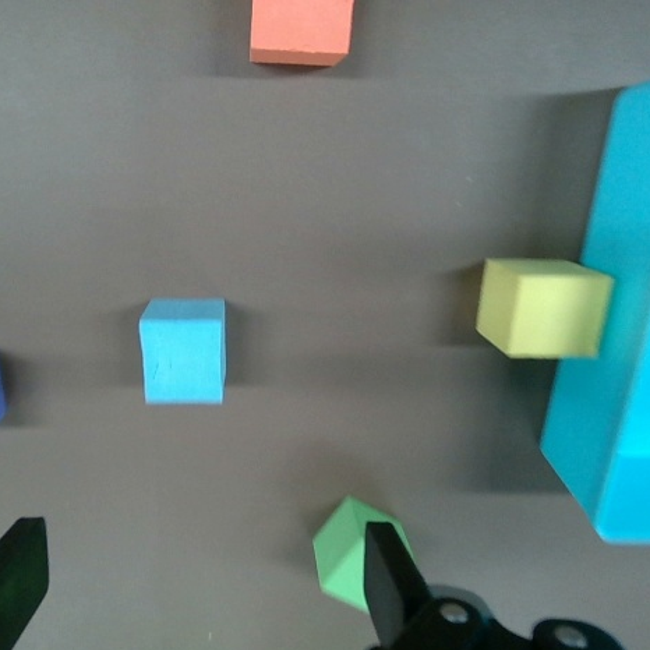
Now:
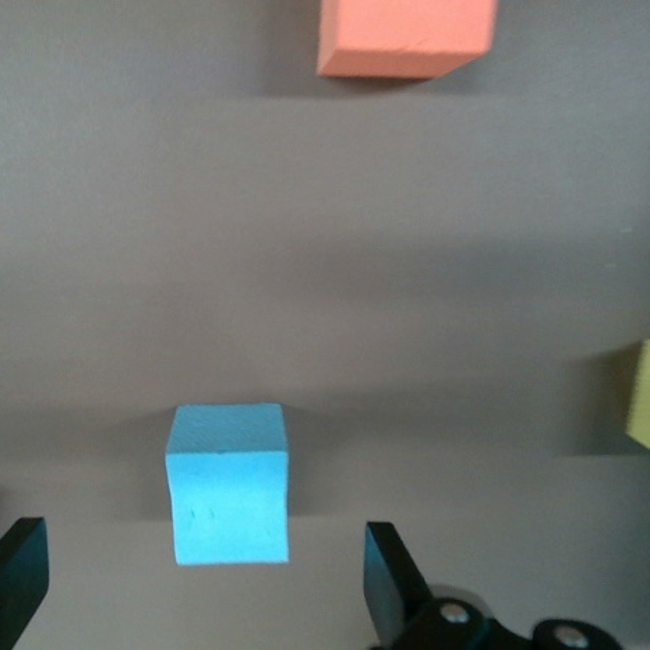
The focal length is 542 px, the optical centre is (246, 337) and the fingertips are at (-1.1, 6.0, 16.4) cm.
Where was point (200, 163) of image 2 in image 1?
[168, 123]
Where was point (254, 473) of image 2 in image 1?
[200, 336]
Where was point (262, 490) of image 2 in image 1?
[205, 349]
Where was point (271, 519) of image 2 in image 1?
[211, 371]
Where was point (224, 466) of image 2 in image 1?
[179, 330]
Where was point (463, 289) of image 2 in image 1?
[354, 219]
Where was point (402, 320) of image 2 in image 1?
[311, 242]
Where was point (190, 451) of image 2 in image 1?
[155, 318]
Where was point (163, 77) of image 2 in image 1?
[143, 60]
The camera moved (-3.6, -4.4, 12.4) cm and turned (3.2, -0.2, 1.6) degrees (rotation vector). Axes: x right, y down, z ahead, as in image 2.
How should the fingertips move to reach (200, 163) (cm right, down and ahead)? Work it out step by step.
Same point in image 1: (168, 123)
Lens distortion: small
Without the rotation = (168, 123) rotated by (-3.2, 0.2, -1.6) degrees = (166, 160)
Parallax in x = 166 − 200 = -34 px
Pixels from centre = 166 − 246 = -80 px
Depth = (focal length × move right − pixels from centre × move ahead) ÷ parallax = (542 × (-3.6) − (-80) × 12.4) ÷ (-34) = (-1951.2 − (-992)) ÷ (-34) = -959.2 ÷ (-34) = 28.2 cm
Right of the camera = (x − centre x) × depth ÷ focal length = (200 − 246) × 28.2 ÷ 542 = -2.4 cm
Down from the camera = (y − centre y) × depth ÷ focal length = (163 − 337) × 28.2 ÷ 542 = -9.1 cm
From the fingertips = (right, down, depth) − fingertips = (-2.4, -9.1, 28.2) − (-1.1, 6.0, 16.4) = (-1.3, -15.1, 11.8) cm
Would closing now pinch that exact spot? no
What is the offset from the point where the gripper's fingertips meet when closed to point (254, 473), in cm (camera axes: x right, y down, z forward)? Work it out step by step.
Same point in image 1: (200, 336)
Lens distortion: small
Without the rotation = (200, 336) rotated by (-3.2, 0.2, -1.6) degrees = (202, 368)
Parallax in y = 368 − 473 = -105 px
Pixels from centre = 368 − 337 = 31 px
Depth = (focal length × move down − pixels from centre × move ahead) ÷ parallax = (542 × (-4.4) − 31 × 12.4) ÷ (-105) = (-2384.8 − 384.4) ÷ (-105) = -2769.2 ÷ (-105) = 26.4 cm
Right of the camera = (x − centre x) × depth ÷ focal length = (254 − 246) × 26.4 ÷ 542 = 0.4 cm
Down from the camera = (y − centre y) × depth ÷ focal length = (473 − 337) × 26.4 ÷ 542 = 6.6 cm
From the fingertips = (right, down, depth) − fingertips = (0.4, 6.6, 26.4) − (-1.1, 6.0, 16.4) = (1.5, 0.6, 10.0) cm
Would closing now pinch that exact spot? no
